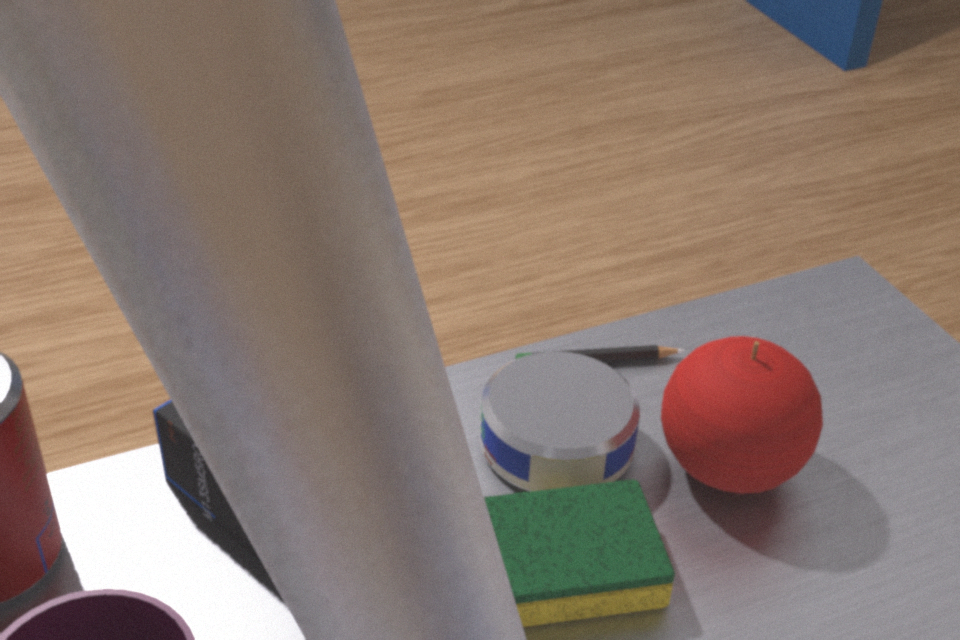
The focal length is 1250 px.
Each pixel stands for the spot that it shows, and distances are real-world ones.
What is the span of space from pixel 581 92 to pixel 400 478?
2.380m

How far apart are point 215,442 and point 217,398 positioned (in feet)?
0.052

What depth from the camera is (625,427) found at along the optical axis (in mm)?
652

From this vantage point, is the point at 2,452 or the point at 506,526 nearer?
the point at 2,452

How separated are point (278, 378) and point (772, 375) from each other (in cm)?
45.9

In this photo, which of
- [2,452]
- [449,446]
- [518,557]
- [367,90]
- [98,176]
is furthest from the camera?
[367,90]

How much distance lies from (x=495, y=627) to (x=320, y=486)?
0.082 m

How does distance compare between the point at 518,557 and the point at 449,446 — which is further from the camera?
the point at 518,557

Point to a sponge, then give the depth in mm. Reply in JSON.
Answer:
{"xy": [581, 551], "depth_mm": 599}

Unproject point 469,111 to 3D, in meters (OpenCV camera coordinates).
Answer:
(-0.021, -0.412, 2.475)

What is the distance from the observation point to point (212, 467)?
24.0 cm

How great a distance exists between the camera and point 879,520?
654 mm

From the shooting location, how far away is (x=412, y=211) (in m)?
2.192

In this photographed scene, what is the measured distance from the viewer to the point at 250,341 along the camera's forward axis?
0.198m

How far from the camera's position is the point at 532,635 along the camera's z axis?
1.934ft

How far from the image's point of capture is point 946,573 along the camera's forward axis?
62.7 cm

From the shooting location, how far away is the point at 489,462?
66.9 cm

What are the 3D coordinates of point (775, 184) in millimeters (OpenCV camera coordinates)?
(543, -249, 2300)
